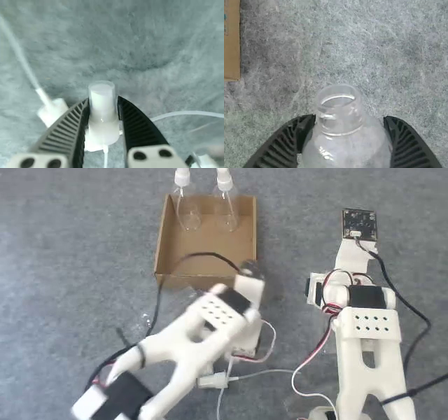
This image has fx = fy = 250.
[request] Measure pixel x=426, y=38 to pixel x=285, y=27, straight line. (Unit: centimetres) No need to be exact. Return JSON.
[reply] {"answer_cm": 12}
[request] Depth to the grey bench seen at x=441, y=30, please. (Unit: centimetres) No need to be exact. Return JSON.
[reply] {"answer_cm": 21}
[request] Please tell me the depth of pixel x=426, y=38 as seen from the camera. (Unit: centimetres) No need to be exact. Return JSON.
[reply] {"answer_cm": 21}
